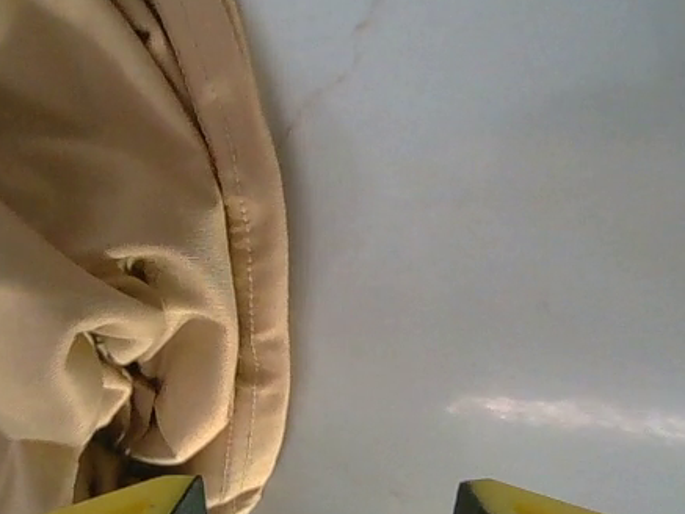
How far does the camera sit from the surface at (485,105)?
around 0.137 metres
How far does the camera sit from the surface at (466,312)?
around 0.157 metres
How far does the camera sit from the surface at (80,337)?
around 0.152 metres
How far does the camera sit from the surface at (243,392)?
around 0.189 metres
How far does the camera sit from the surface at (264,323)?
around 0.180 metres
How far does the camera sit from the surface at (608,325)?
around 0.141 metres
